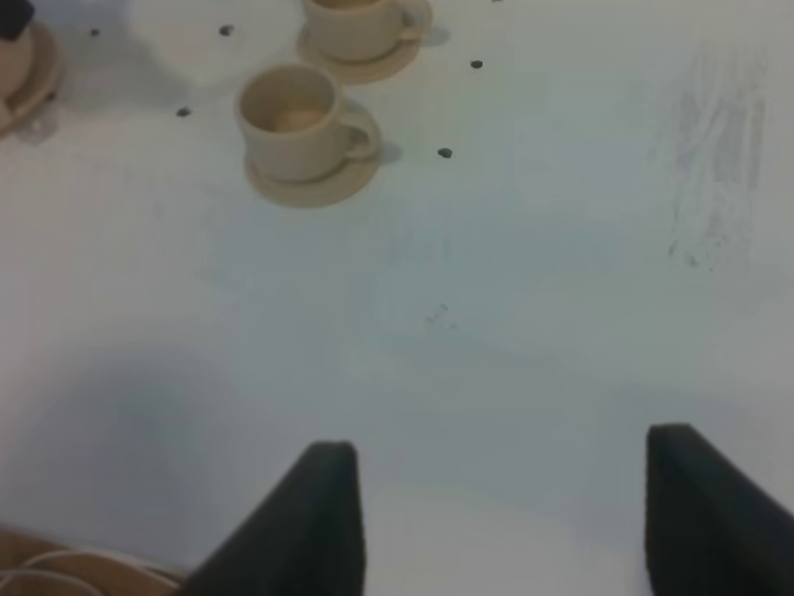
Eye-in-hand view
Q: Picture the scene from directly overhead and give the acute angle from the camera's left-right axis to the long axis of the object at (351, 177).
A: 2°
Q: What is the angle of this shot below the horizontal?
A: 56°
